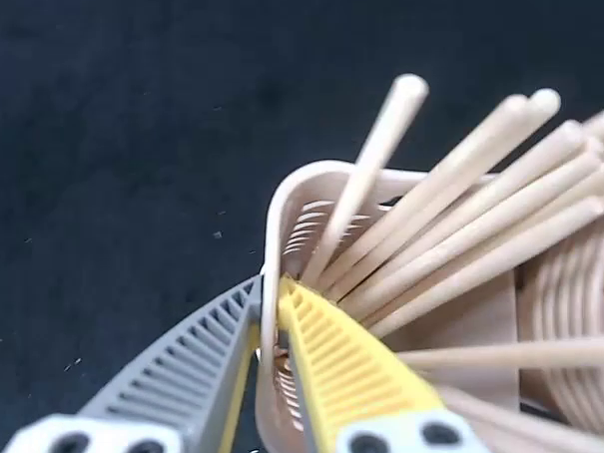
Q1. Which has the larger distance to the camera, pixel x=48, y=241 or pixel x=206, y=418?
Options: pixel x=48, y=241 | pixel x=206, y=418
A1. pixel x=48, y=241

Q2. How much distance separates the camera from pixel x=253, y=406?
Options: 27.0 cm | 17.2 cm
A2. 27.0 cm

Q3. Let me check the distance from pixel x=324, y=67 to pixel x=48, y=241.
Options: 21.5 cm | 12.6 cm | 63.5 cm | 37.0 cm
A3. 21.5 cm

